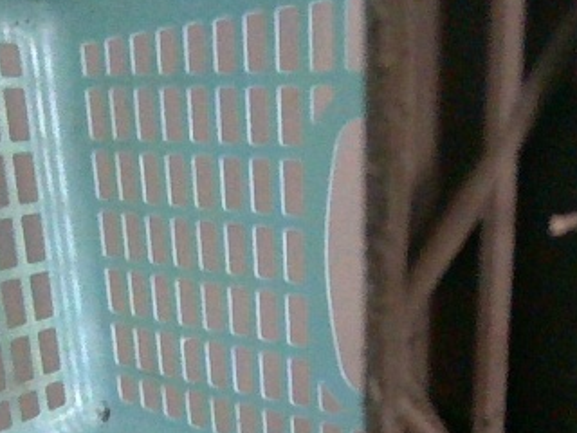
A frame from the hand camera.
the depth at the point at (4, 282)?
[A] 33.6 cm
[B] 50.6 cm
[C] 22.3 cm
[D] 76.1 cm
[A]
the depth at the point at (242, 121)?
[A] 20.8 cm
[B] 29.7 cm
[B]
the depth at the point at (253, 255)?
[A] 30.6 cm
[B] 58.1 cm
[A]
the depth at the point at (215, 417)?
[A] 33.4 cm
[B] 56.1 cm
[A]
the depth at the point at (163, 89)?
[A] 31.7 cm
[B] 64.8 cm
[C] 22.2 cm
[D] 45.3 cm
[A]
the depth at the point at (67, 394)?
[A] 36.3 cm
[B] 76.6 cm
[A]
